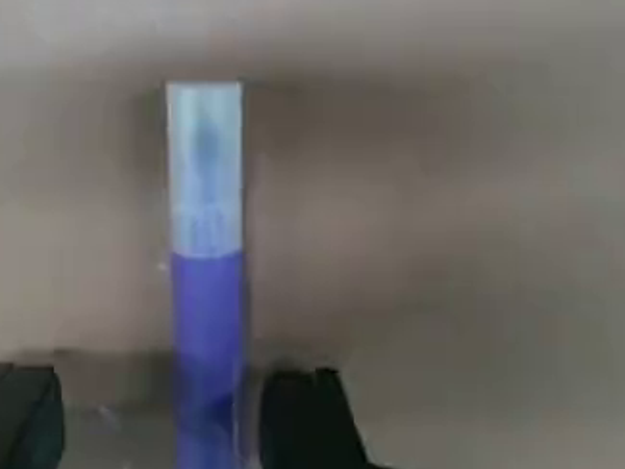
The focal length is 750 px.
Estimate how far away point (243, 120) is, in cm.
15.9
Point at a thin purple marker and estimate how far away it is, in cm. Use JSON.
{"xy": [204, 110], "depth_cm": 15.2}
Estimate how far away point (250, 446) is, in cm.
17.3
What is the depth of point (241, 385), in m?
0.167
